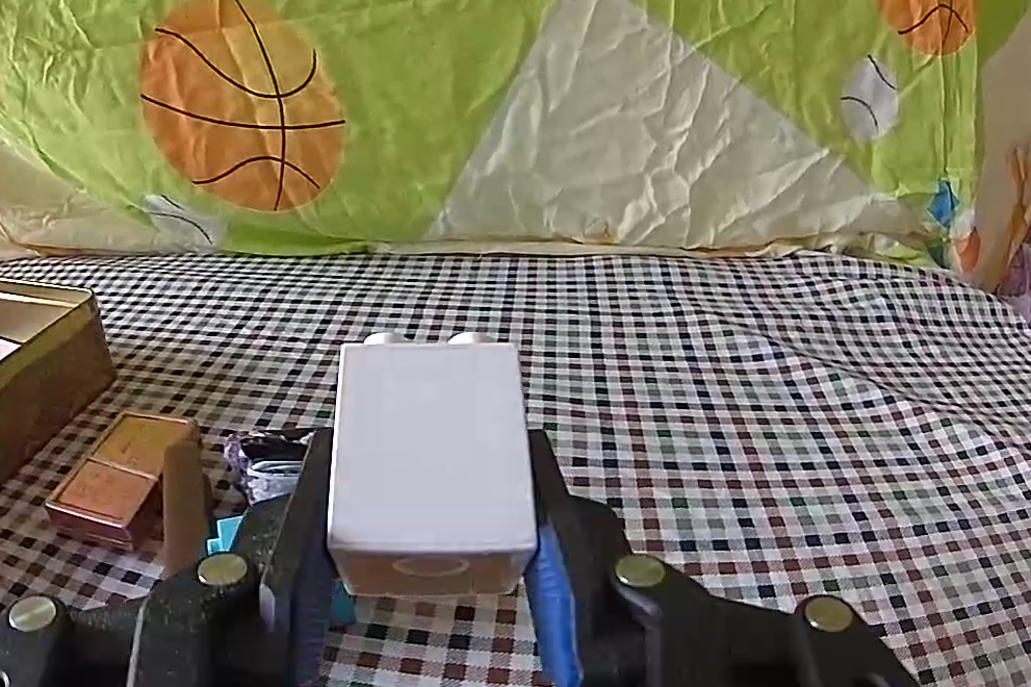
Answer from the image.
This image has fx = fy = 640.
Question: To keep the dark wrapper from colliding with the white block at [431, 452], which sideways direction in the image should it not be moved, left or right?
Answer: right

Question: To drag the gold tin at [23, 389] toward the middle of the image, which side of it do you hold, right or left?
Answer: right

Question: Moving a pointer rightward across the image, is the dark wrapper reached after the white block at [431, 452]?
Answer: no

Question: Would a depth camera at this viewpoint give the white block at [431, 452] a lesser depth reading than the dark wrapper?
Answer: yes

